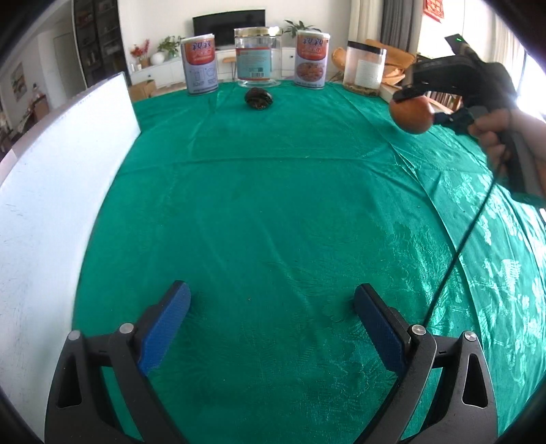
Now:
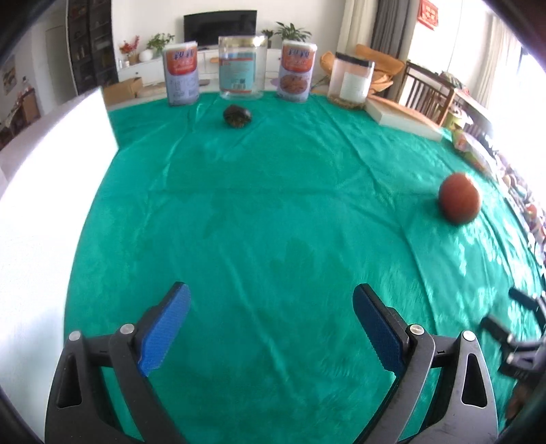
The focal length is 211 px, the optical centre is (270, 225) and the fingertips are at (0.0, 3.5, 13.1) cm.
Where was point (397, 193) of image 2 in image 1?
[419, 166]
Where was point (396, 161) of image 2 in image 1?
[414, 139]
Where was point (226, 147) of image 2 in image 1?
[249, 124]
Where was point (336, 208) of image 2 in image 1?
[362, 174]
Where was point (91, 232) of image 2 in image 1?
[113, 203]
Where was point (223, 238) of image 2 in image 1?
[252, 200]
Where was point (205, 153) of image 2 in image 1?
[229, 131]
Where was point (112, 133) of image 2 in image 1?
[134, 116]
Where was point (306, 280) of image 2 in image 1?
[338, 238]
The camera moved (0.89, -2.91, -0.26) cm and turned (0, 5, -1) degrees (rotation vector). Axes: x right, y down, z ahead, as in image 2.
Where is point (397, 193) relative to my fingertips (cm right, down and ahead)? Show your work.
In image 1: (419, 166)
Lens distortion: too large to triangulate
Depth by eye: about 20.9 cm
Right of the camera: about 14.7 cm
Down from the camera: about -3.6 cm
From the fingertips = (right, down, depth) - fingertips = (14.7, -3.6, 20.9) - (0.0, 3.5, 13.1) = (14.7, -7.1, 7.8) cm
Between the fingers? no
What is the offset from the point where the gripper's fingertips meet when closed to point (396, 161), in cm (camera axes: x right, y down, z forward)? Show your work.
In image 1: (414, 139)
Lens distortion: too large to triangulate
Depth by eye: about 25.4 cm
Right of the camera: about 18.0 cm
Down from the camera: about -9.1 cm
From the fingertips = (right, down, depth) - fingertips = (18.0, -9.1, 25.4) - (0.0, 3.5, 13.1) = (18.0, -12.6, 12.3) cm
Between the fingers? no
